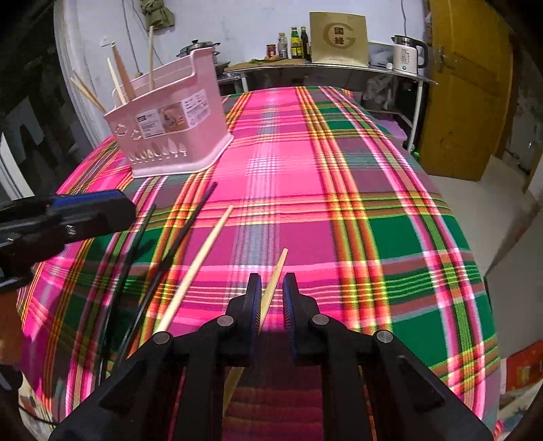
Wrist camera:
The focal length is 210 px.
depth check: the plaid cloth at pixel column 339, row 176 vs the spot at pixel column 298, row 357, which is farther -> The plaid cloth at pixel column 339, row 176.
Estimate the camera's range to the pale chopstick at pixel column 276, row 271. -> 13.2 cm.
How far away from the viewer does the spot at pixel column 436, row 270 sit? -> 11.0 cm.
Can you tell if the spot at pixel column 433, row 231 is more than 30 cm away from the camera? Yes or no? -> No.
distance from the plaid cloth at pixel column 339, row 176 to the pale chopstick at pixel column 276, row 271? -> 11.0 cm.
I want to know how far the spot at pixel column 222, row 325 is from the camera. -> 7.4 cm.
